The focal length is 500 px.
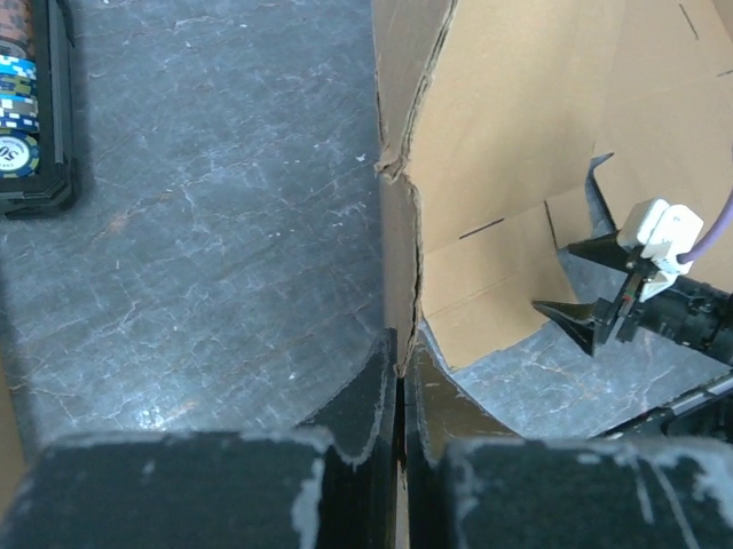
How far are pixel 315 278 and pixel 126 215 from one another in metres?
0.171

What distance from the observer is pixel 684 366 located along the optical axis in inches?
21.58

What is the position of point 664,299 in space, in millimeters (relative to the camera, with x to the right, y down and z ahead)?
(236, 20, 371)

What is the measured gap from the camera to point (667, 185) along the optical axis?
597 mm

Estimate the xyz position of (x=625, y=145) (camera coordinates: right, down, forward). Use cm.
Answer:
(32.6, -16.2, 59.4)

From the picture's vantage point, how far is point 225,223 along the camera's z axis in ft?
1.521

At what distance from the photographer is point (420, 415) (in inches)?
3.23

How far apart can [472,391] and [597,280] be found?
0.666 ft

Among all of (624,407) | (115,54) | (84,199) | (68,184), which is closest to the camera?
(68,184)

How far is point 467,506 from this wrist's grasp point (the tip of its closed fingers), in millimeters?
118

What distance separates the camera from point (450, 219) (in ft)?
1.544

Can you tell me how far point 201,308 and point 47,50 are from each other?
235 mm

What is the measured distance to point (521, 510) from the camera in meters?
0.030

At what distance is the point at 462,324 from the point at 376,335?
0.089 metres

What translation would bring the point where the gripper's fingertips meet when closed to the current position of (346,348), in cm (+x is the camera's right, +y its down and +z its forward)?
(-2.9, 5.0, 31.4)

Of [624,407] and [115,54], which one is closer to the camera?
[115,54]

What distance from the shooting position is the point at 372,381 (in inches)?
3.95

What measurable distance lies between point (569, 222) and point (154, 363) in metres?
0.444

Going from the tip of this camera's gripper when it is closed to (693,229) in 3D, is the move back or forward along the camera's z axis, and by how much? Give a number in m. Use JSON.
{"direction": "forward", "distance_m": 0.195}

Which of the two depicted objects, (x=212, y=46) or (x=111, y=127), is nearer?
(x=111, y=127)

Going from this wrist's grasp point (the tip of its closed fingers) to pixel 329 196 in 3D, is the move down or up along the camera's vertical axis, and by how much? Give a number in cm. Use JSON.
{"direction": "up", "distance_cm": 9.6}

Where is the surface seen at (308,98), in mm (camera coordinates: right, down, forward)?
(-58, -179, 511)

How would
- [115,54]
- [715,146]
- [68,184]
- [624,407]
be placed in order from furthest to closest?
[715,146] → [624,407] → [115,54] → [68,184]

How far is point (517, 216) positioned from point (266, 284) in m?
0.269

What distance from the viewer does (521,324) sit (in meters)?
0.508

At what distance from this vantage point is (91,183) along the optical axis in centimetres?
44.5
